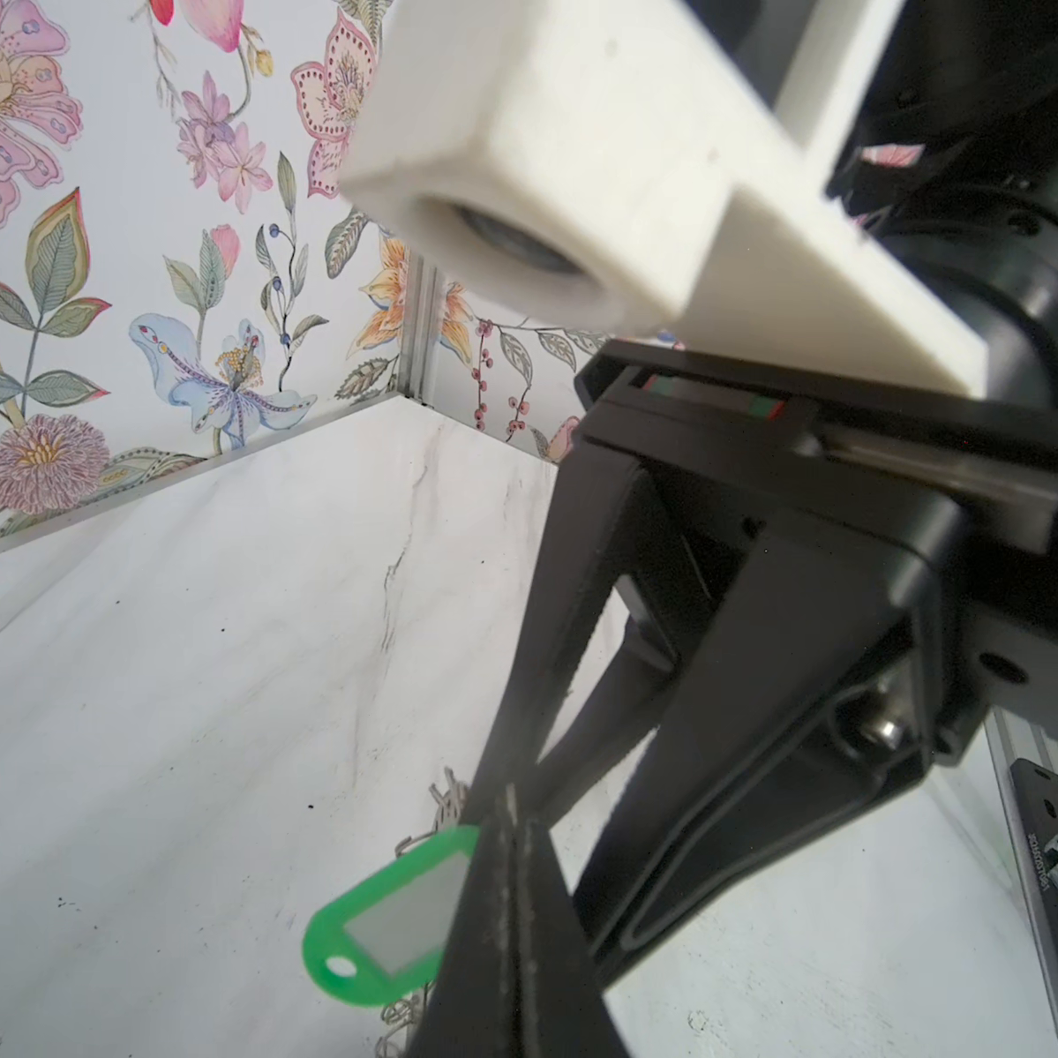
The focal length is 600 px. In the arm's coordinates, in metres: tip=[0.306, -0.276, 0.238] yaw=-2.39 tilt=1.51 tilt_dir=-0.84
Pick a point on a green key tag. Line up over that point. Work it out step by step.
Green key tag: pixel (420, 883)
Going straight down, the gripper lands at: (509, 857)
Error right in the picture ≈ -0.012 m
Error up in the picture ≈ 0.010 m, ignoring height (the point only appears below the landing spot because of the viewpoint)
Picture right, in the arm's axes = (cos(yaw), sin(yaw)) = (cos(-2.39), sin(-2.39)) = (-0.731, -0.683)
Picture up, in the arm's axes = (-sin(yaw), cos(yaw)) = (0.683, -0.731)
Move = error right · picture right + error up · picture up = -0.012 · (-0.731, -0.683) + 0.010 · (0.683, -0.731) = (0.016, 0.001) m
Target = tip + move = (0.306, -0.276) + (0.016, 0.001) = (0.322, -0.275) m
Length of the move = √(0.016² + 0.001²) = 0.016 m
Lined up to begin with (within 0.02 m)? 0.016 < 0.02, so yes
